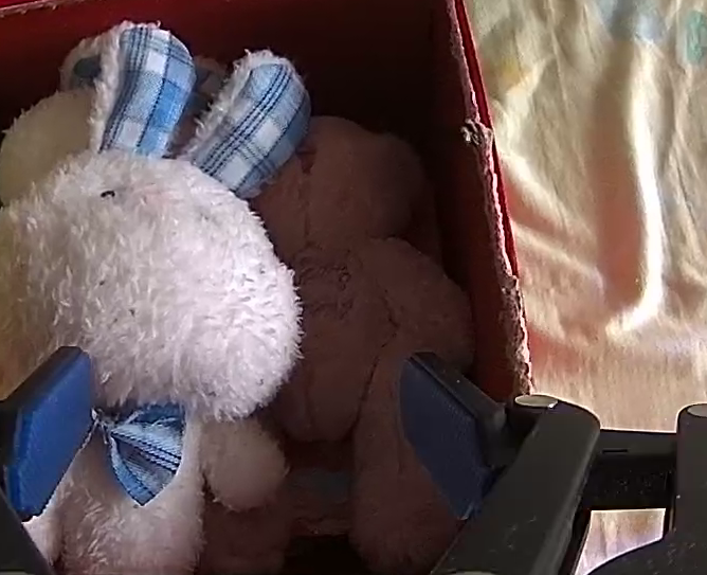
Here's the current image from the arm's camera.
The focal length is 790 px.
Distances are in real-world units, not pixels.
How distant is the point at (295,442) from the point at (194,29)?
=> 0.139 m
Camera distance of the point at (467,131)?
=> 0.206 m
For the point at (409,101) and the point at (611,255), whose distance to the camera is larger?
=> the point at (611,255)
